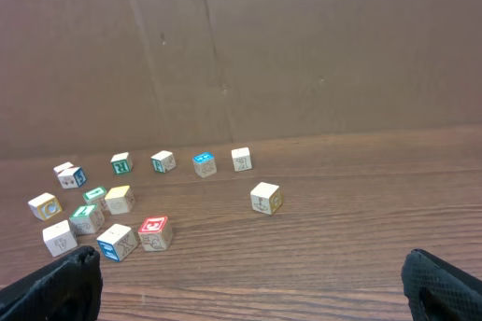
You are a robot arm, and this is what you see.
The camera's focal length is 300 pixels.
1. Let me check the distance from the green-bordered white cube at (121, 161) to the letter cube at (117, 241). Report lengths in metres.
I'd say 0.25 metres.
